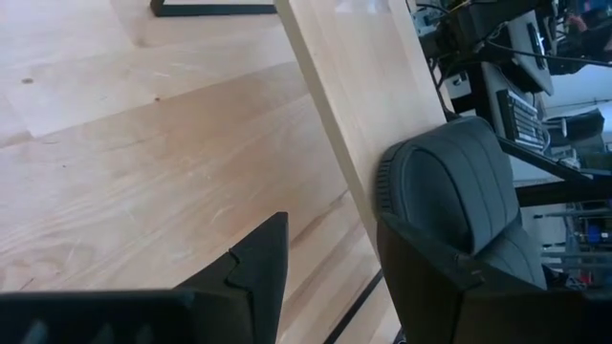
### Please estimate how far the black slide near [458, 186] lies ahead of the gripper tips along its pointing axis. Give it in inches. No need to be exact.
4 inches

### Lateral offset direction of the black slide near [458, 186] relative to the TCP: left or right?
right

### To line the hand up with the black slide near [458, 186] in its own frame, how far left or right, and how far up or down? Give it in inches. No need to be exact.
right by 4 inches, then down by 1 inch

